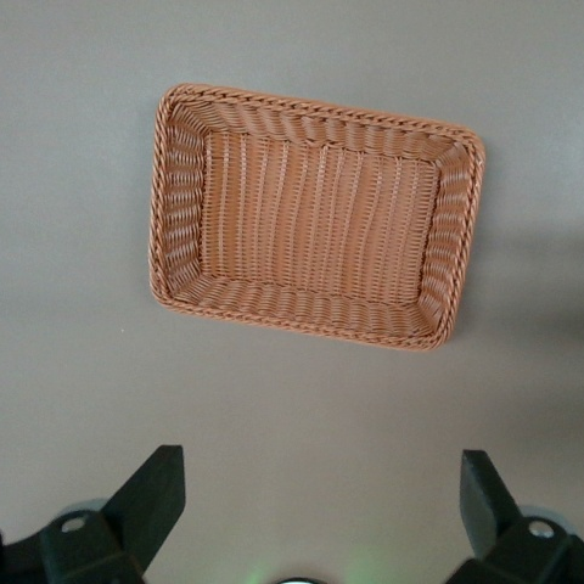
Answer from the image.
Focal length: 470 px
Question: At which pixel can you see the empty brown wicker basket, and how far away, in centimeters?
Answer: (314, 219), 56 cm

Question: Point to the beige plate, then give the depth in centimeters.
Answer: beige plate not found

